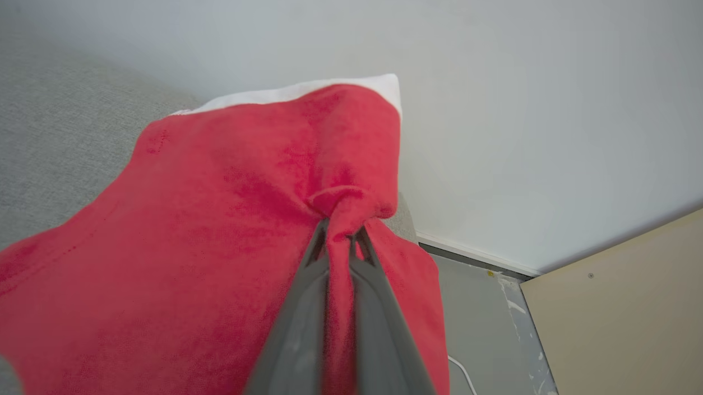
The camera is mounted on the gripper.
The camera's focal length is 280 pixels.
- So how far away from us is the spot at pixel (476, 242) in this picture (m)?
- I'd say 0.690 m.
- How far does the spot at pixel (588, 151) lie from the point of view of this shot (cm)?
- It's 47.8 cm away.
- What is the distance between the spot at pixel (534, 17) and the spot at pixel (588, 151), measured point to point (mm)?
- Around 273 mm, point to point.
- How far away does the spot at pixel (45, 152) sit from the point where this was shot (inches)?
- Maybe 6.5 in.
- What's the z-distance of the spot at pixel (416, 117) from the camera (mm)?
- About 445 mm.
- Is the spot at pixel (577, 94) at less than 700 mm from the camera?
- Yes
